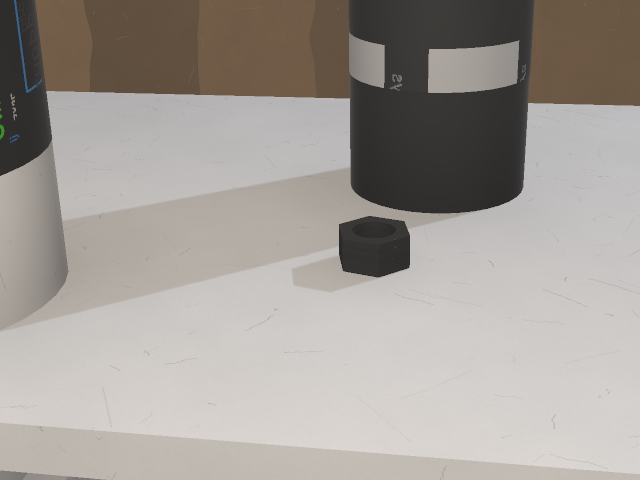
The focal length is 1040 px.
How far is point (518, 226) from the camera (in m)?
0.327
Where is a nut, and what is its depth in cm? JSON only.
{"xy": [374, 246], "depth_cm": 29.0}
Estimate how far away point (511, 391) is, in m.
0.236
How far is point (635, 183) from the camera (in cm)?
36.1
